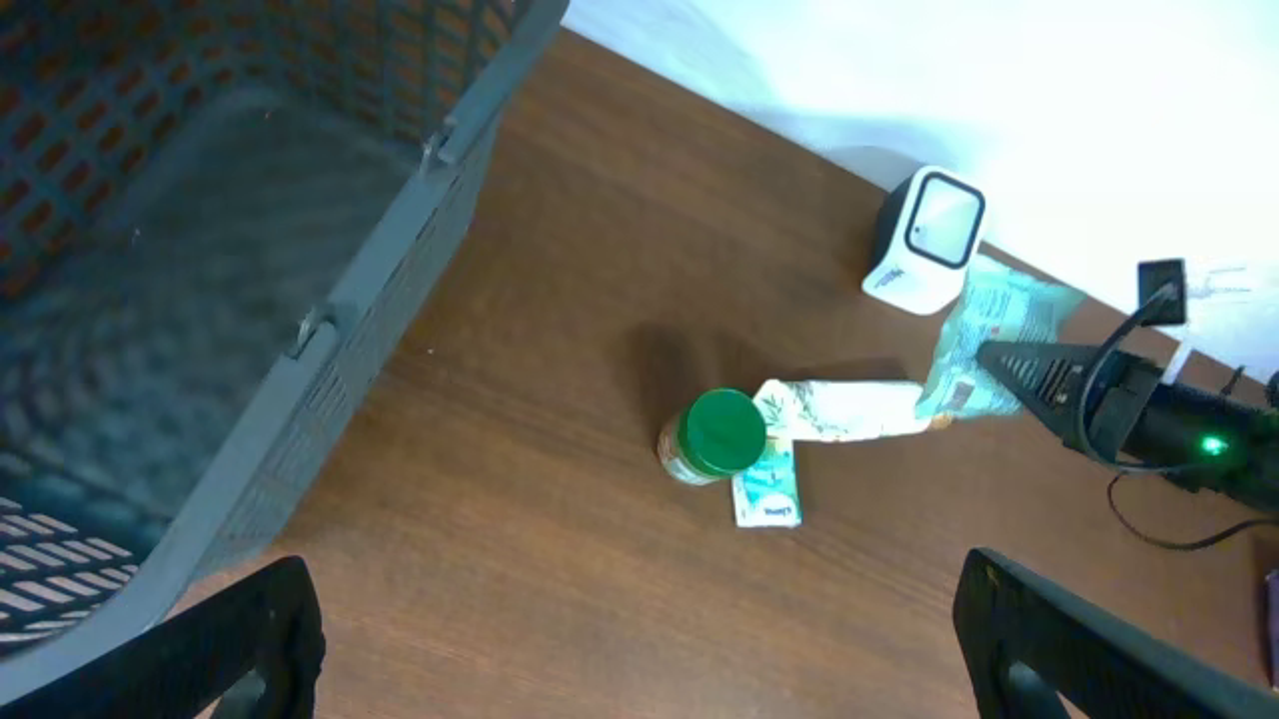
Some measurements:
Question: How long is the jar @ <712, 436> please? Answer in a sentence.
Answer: The longest visible dimension of the jar @ <712, 436> is 9.4 cm.

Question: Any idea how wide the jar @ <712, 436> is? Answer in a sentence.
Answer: The jar @ <712, 436> is roughly 6.1 cm across.

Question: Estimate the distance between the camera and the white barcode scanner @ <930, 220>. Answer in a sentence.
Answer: The range from the camera to the white barcode scanner @ <930, 220> is 64.0 cm.

